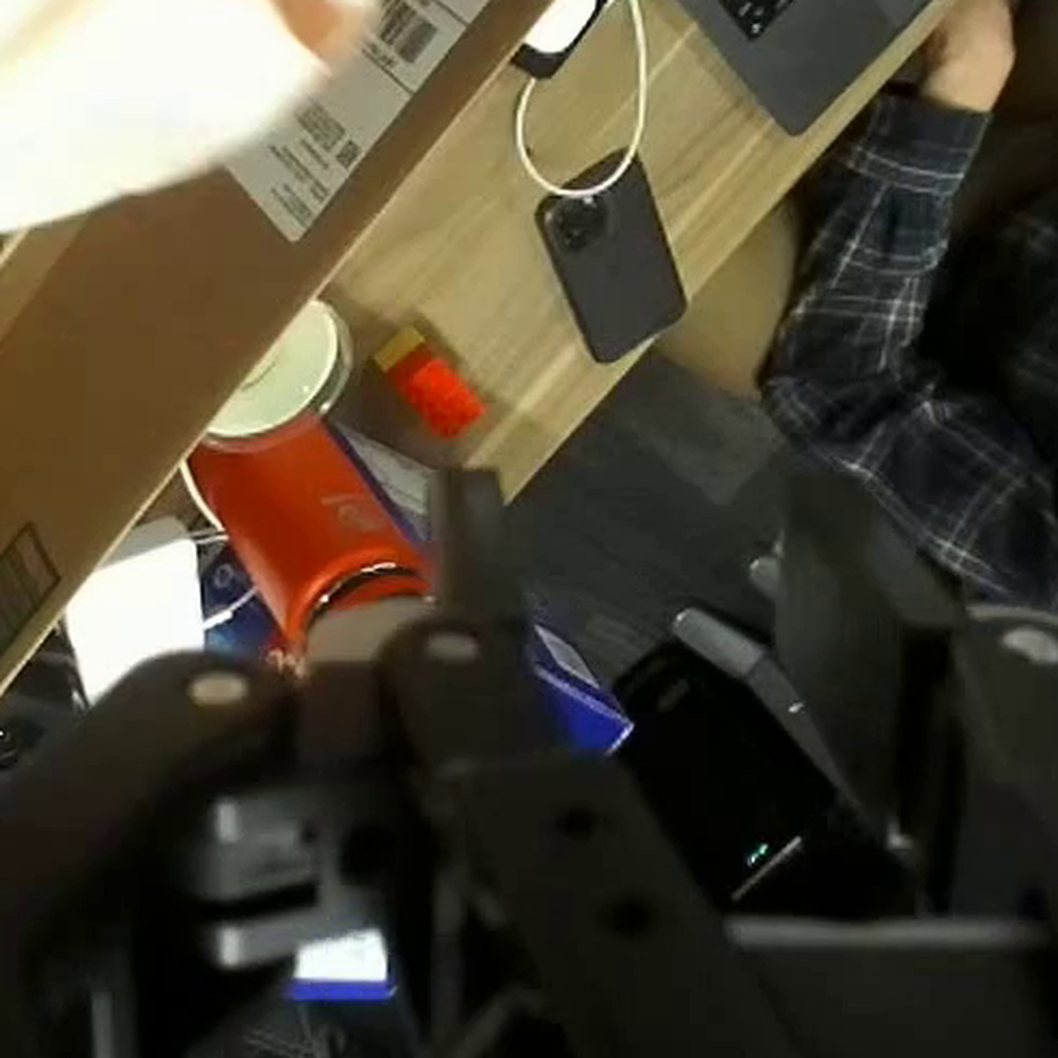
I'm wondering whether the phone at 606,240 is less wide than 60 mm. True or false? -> False.
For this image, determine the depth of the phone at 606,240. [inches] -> 39.4
